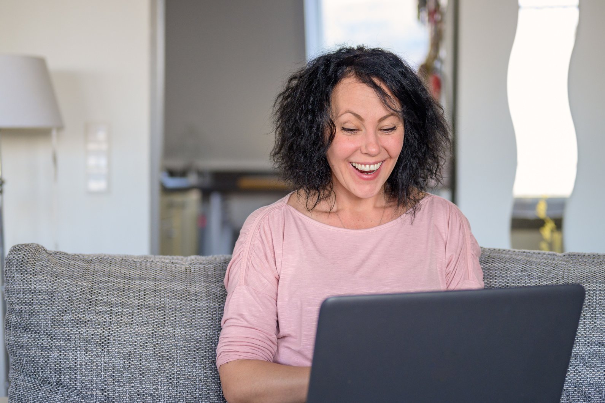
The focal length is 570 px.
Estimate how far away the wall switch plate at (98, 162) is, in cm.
266.6
